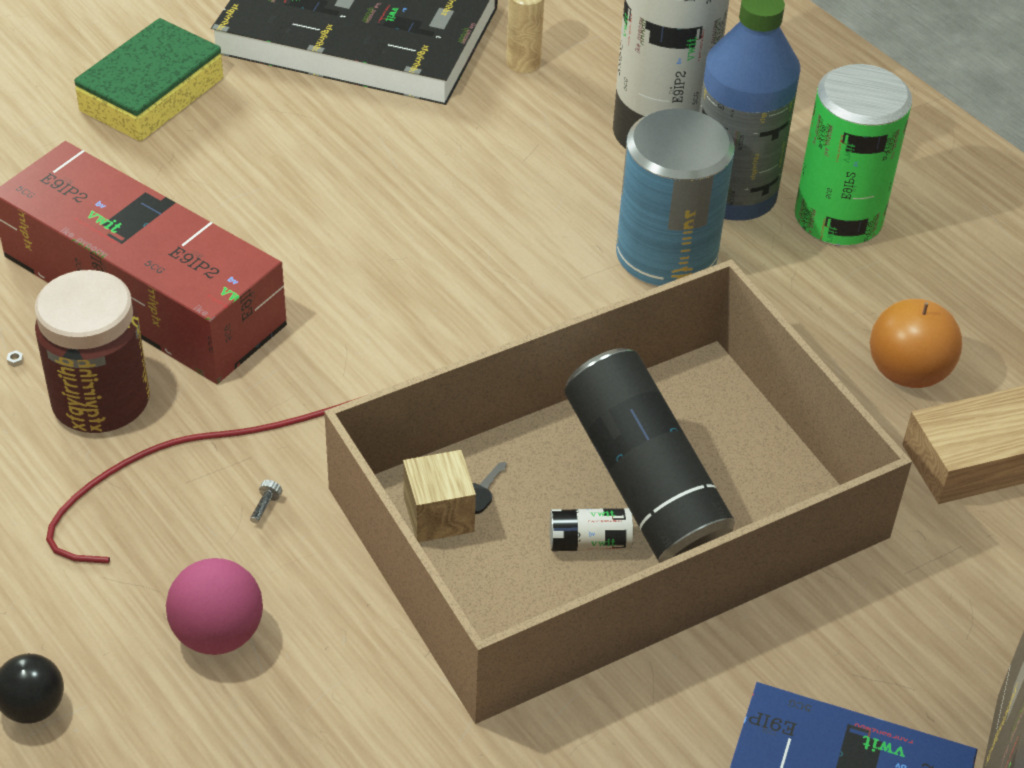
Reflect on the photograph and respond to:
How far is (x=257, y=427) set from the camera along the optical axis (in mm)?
1257

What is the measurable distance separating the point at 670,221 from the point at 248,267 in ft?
0.95

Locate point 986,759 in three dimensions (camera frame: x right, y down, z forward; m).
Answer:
(0.272, 0.215, 1.093)

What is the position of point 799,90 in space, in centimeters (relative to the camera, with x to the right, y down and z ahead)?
(23.0, -23.4, 152.5)

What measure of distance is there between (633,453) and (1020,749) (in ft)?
1.08

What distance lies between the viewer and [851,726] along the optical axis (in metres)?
1.03

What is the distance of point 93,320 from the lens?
3.909 ft

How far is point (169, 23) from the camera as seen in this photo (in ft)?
4.94

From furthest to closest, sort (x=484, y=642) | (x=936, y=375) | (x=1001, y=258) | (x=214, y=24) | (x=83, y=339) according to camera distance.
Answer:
(x=214, y=24), (x=1001, y=258), (x=936, y=375), (x=83, y=339), (x=484, y=642)

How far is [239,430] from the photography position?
1.25 meters

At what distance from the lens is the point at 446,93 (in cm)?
149.7

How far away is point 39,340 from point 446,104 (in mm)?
428

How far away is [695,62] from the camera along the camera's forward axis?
1.40 meters

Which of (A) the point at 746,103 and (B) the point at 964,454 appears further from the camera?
(A) the point at 746,103

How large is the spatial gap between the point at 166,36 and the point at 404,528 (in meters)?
0.56

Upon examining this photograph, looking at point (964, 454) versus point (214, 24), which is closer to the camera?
point (964, 454)

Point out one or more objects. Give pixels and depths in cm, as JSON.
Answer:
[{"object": "can", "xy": [647, 454], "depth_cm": 116.5}, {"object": "bolt", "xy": [267, 494], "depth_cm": 121.1}]

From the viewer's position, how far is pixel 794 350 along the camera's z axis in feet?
4.05
